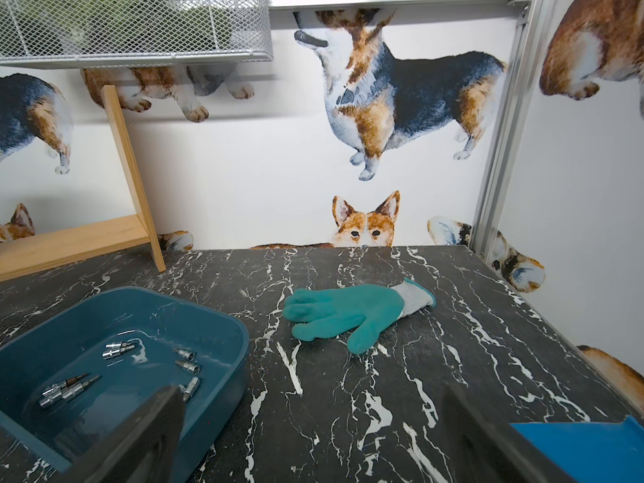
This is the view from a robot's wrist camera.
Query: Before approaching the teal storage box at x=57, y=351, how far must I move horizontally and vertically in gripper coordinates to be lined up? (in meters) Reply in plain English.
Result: To line the gripper up with the teal storage box at x=57, y=351 in its own frame, it should move 0.306 metres to the left and 0.166 metres down.
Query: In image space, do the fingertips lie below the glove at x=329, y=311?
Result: Yes.
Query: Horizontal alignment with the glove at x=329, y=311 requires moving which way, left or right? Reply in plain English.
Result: In this image, the glove sits on the gripper's right.
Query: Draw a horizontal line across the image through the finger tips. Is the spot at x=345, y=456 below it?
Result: Yes.
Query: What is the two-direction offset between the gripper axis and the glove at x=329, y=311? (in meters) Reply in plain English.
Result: Aligning the claw with the glove at x=329, y=311 in the tool frame takes 0.020 metres to the right and 0.173 metres down.
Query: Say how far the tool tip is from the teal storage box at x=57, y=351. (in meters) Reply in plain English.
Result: From the fingertips, the distance to the teal storage box at x=57, y=351 comes to 0.388 metres.
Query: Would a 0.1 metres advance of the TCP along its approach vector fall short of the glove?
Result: Yes.
